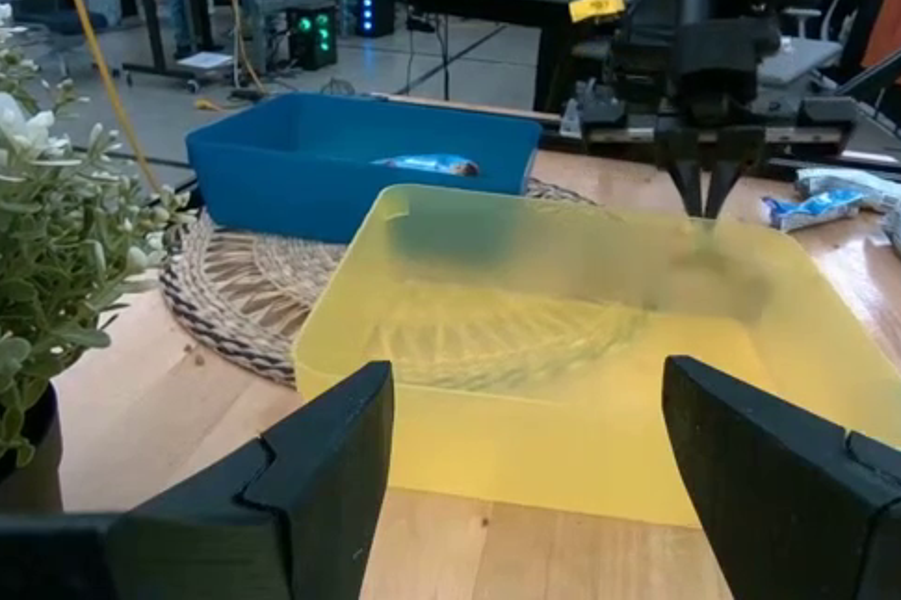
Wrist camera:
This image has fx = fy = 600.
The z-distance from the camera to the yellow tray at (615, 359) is 367 millimetres.
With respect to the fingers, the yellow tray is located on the right.
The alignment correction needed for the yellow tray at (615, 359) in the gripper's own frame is 79 millimetres right and 121 millimetres down.
